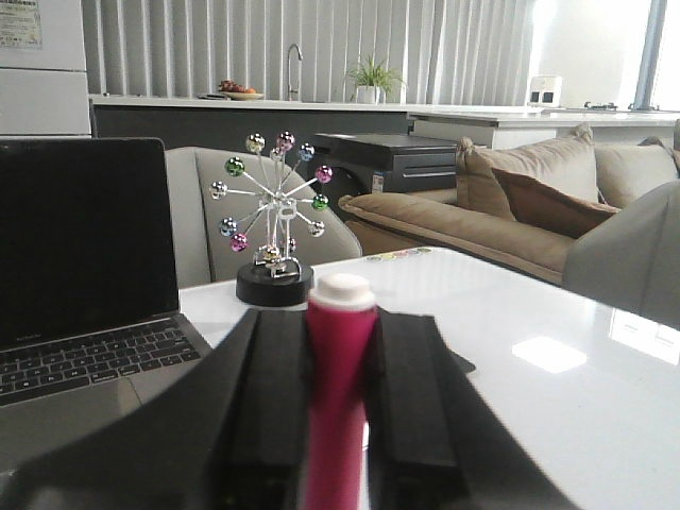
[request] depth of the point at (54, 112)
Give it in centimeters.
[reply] approximately 263.0 cm
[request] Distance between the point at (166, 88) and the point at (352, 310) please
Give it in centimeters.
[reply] approximately 376.5 cm
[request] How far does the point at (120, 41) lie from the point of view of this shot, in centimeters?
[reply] approximately 335.2 cm
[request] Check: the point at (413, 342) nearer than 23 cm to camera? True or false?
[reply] true
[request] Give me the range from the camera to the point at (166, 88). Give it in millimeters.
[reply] approximately 3543 mm
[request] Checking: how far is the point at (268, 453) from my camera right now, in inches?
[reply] approximately 2.9 in
